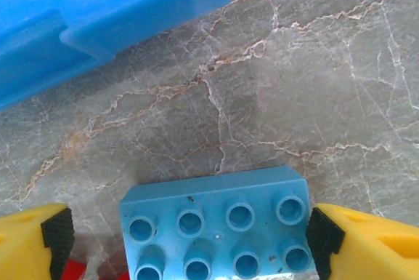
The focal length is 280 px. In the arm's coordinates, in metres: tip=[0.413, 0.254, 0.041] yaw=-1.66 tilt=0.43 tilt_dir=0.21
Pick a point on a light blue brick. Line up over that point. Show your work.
Light blue brick: pixel (216, 225)
Where the gripper would land: (191, 212)
Offset right in the picture: about 0.008 m
Offset up in the picture: about -0.004 m
Picture right, in the arm's axes = (cos(yaw), sin(yaw)) = (cos(-1.66), sin(-1.66)) = (-0.089, -0.996)
Picture up, in the arm's axes = (-sin(yaw), cos(yaw)) = (0.996, -0.089)
Move = offset right * picture right + offset up * picture up = 0.008 * (-0.089, -0.996) + (-0.004) * (0.996, -0.089) = (-0.005, -0.008) m
Goal = tip + move = (0.413, 0.254) + (-0.005, -0.008) = (0.408, 0.246) m
Length of the move = sqrt((-0.005)^2 + (-0.008)^2) = 0.009 m
Lined up before the move (within 0.02 m)? 0.009 < 0.02, so yes
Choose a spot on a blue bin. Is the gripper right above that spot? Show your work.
Blue bin: pixel (99, 3)
Where the gripper would land: (191, 212)
Offset right in the picture: about -0.015 m
Offset up in the picture: about 0.060 m
Picture right, in the arm's axes = (cos(yaw), sin(yaw)) = (cos(-1.66), sin(-1.66)) = (-0.089, -0.996)
Picture up, in the arm's axes = (-sin(yaw), cos(yaw)) = (0.996, -0.089)
Move = offset right * picture right + offset up * picture up = -0.015 * (-0.089, -0.996) + 0.060 * (0.996, -0.089) = (0.061, 0.010) m
Goal = tip + move = (0.413, 0.254) + (0.061, 0.010) = (0.474, 0.264) m
Length of the move = sqrt(0.061^2 + 0.010^2) = 0.062 m
Lined up (within 0.02 m)? 0.062 >= 0.02, so no
